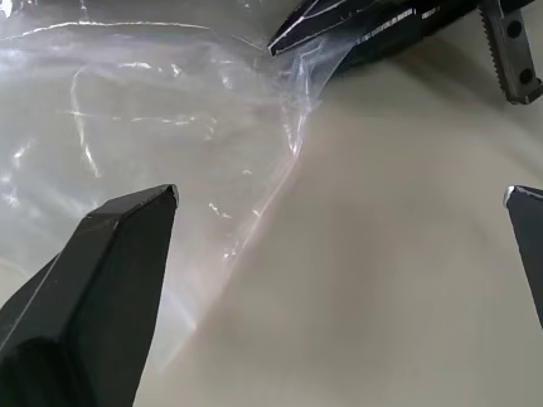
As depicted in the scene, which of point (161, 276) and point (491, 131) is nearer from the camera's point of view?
point (161, 276)

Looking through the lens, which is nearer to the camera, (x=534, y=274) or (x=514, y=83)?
(x=534, y=274)

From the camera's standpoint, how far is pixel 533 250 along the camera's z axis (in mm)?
91

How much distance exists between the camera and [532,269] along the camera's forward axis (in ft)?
0.299

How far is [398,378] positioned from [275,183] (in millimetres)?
62

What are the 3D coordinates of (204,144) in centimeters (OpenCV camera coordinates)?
(-2.0, -1.8, 14.8)

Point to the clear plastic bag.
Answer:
(88, 129)

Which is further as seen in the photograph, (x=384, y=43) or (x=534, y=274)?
(x=384, y=43)

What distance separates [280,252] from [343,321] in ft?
0.082

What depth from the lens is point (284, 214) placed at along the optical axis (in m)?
0.143

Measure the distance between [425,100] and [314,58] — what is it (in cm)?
4.1

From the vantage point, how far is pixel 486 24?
15.4 centimetres

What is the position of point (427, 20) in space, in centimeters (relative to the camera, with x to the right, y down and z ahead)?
(5.2, -6.1, 15.9)

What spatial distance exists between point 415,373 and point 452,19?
0.374ft

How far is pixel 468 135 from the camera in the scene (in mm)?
162

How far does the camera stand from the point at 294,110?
15.5 centimetres

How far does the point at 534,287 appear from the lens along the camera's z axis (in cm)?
9.0

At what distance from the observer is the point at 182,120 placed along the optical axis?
14.9 cm
